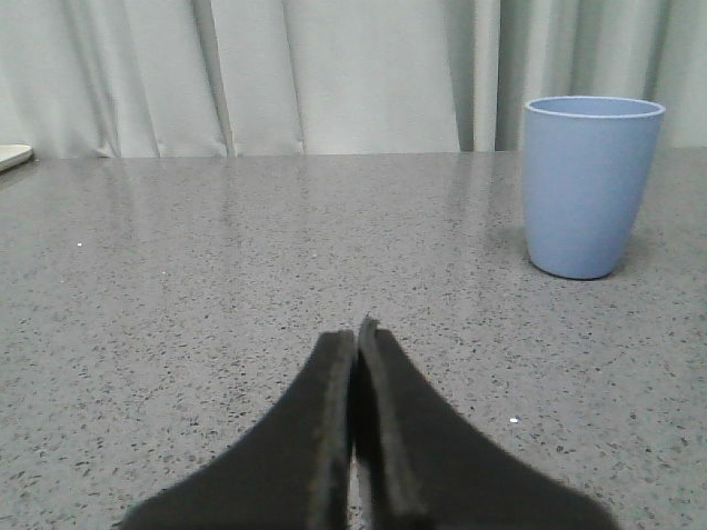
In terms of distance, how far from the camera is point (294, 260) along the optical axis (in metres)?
0.389

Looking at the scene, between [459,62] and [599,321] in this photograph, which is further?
[459,62]

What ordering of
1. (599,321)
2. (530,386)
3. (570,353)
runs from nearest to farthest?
1. (530,386)
2. (570,353)
3. (599,321)

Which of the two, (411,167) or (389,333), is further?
(411,167)

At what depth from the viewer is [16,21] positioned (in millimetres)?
614

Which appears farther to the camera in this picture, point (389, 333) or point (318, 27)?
point (318, 27)

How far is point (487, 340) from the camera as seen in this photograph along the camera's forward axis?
0.290 meters

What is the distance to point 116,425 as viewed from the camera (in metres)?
0.238

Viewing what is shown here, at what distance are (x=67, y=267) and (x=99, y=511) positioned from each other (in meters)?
0.238

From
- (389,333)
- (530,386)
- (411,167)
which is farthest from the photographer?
(411,167)

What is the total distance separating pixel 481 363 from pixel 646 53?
55.0 cm

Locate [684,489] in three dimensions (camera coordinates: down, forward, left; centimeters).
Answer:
(8.0, 19.9, -11.8)

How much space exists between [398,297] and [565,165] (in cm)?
12.5

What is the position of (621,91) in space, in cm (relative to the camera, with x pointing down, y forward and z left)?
(-20.8, 64.8, -32.1)

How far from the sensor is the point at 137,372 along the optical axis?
272mm

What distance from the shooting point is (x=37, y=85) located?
0.649m

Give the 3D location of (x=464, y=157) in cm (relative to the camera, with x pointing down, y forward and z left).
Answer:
(-13.0, 65.2, -13.3)

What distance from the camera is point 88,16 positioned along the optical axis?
62.7 centimetres

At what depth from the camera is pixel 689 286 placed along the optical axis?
1.115 feet

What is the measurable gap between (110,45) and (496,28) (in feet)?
1.475

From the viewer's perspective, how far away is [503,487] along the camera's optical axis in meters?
0.065

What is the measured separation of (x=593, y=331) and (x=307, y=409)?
0.822 ft

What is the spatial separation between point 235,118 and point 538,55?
37.2cm
